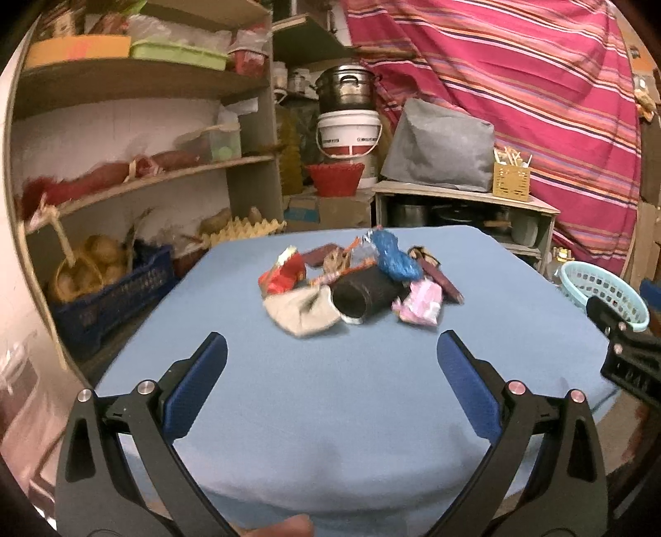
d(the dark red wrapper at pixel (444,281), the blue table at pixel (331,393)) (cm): 22
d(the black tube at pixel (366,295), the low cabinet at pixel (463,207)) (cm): 90
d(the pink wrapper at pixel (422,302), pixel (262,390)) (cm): 22
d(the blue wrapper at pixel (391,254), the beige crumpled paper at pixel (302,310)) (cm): 15
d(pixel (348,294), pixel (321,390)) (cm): 13
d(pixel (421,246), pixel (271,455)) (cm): 40
